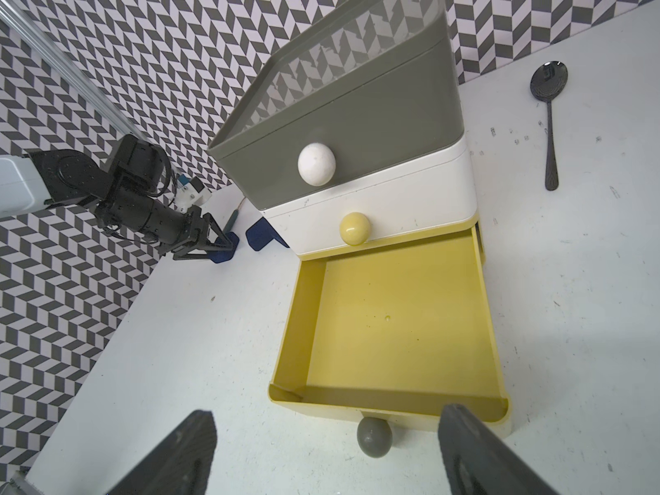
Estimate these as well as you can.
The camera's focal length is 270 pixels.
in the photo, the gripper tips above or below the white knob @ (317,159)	below
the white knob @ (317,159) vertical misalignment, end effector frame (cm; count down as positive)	-5.9
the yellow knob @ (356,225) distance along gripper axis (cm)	17.0
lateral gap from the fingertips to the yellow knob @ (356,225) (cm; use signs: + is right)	3.5
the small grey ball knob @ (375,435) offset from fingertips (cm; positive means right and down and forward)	[4.5, 12.3, 7.4]
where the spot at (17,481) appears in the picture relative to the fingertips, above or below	below
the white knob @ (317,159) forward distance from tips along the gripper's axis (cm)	14.5
